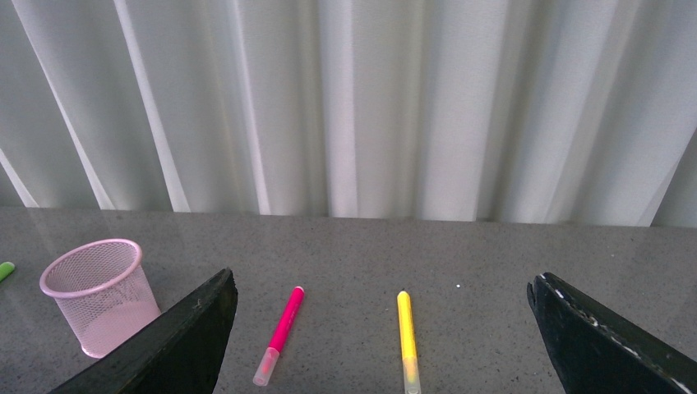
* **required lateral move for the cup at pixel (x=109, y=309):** left
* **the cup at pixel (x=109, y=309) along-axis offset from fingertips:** 8 in
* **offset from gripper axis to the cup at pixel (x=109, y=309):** 10 in left; 8 in down
